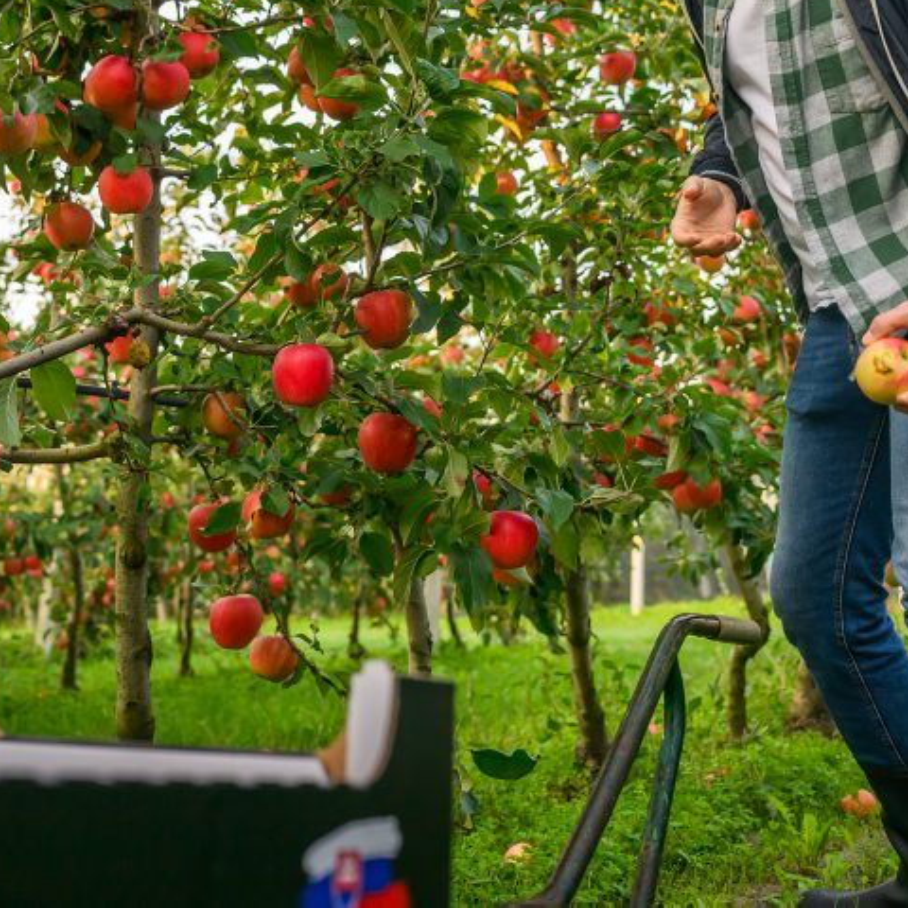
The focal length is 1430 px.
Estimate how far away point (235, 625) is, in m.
2.752
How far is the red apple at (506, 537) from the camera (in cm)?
211.7
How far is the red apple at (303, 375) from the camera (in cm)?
209.8
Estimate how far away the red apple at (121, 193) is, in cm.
264.3
